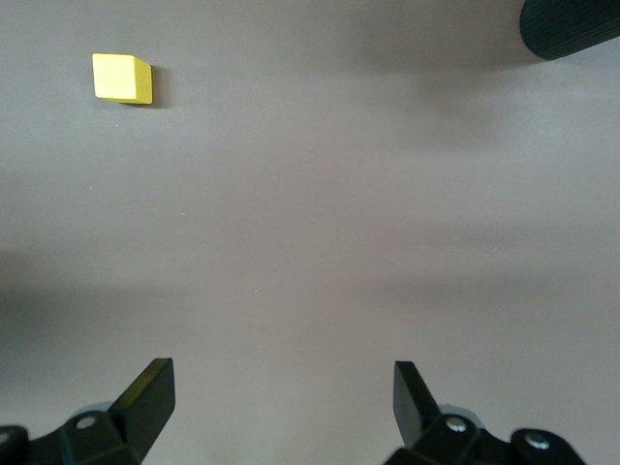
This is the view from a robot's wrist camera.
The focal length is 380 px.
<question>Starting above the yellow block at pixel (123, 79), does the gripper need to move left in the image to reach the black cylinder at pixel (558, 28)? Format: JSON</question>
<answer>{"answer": "no"}</answer>
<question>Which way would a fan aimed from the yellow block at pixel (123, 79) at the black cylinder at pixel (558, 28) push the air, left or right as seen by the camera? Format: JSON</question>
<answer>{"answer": "right"}</answer>
